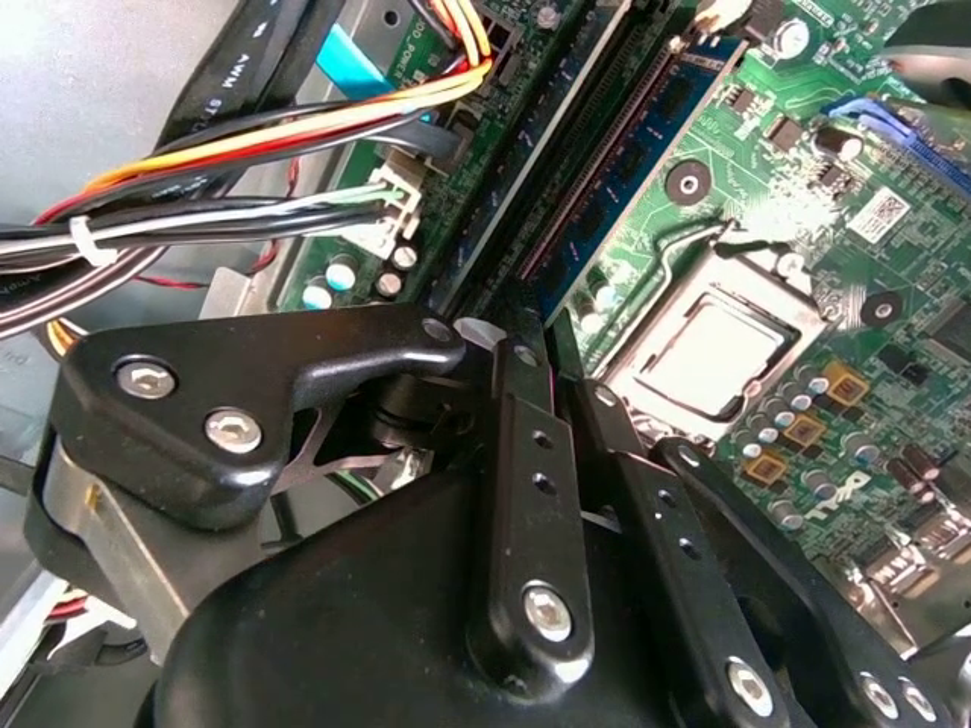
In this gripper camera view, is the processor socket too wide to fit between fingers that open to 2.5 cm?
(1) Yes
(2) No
1
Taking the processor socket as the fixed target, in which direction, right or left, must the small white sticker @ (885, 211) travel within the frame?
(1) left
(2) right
1
